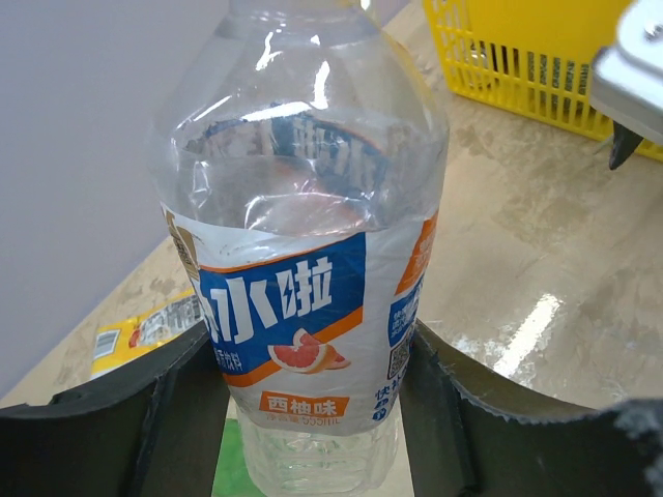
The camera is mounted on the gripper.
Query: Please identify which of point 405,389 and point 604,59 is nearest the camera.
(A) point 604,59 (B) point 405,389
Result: (B)
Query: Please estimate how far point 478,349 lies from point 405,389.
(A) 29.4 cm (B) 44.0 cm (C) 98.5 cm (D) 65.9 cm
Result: (A)
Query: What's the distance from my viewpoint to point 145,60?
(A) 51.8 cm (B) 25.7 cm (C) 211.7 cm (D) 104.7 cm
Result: (A)
